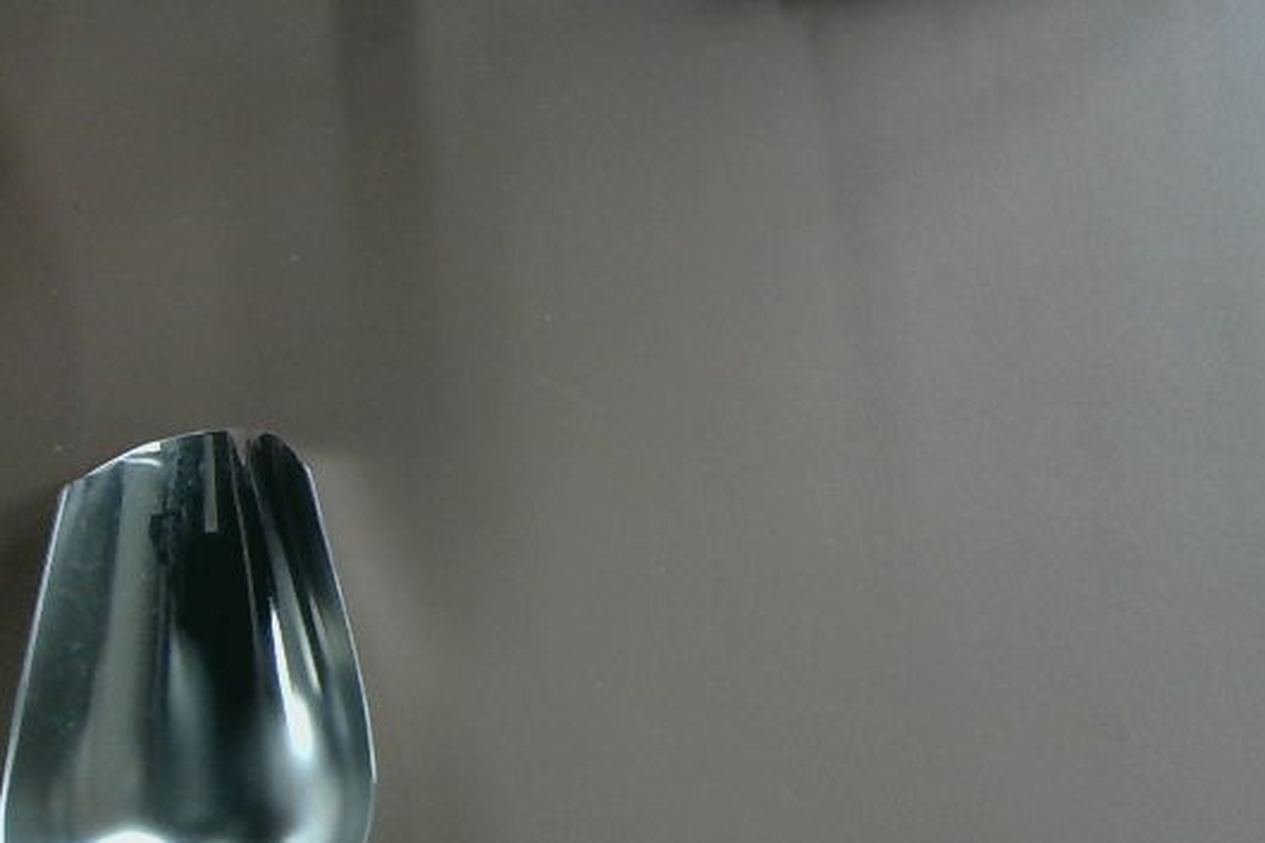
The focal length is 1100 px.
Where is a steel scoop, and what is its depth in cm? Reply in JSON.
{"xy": [189, 724], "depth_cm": 29.8}
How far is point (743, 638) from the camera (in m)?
0.34
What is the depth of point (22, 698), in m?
0.29
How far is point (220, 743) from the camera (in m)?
0.30
